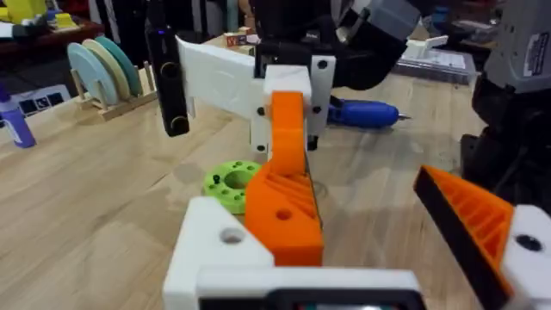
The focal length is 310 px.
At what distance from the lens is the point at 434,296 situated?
31.3cm

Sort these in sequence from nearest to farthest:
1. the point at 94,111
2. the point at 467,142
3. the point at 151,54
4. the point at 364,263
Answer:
the point at 151,54 → the point at 364,263 → the point at 467,142 → the point at 94,111

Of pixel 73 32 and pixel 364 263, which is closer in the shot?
pixel 364 263

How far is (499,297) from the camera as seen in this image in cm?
13.2

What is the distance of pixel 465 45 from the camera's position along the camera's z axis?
111.0 cm

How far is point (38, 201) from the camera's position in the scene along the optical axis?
15.45 inches

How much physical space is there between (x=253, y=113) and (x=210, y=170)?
0.686 feet

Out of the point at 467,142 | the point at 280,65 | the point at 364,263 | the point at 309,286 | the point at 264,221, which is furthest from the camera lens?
the point at 467,142

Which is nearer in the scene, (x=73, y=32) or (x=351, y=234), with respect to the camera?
(x=351, y=234)

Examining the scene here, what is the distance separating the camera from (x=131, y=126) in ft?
1.787

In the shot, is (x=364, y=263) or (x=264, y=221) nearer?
(x=264, y=221)

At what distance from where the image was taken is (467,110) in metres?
0.646

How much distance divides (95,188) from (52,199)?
49 millimetres

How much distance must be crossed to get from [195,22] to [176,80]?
2.573 metres

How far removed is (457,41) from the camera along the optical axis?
1.134 meters

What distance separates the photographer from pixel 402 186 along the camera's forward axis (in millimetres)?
447

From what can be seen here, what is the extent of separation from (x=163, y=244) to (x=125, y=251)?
0.128ft

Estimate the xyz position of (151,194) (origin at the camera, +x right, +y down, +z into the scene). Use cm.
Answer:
(-15.9, 4.7, 41.1)

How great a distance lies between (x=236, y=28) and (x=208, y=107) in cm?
48.7

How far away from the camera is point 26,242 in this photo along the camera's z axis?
344 millimetres

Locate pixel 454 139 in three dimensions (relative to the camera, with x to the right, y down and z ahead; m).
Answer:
(0.322, -0.034, 0.557)

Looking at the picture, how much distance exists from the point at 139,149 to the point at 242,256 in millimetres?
400

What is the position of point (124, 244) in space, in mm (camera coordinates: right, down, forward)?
(-164, 95, 347)
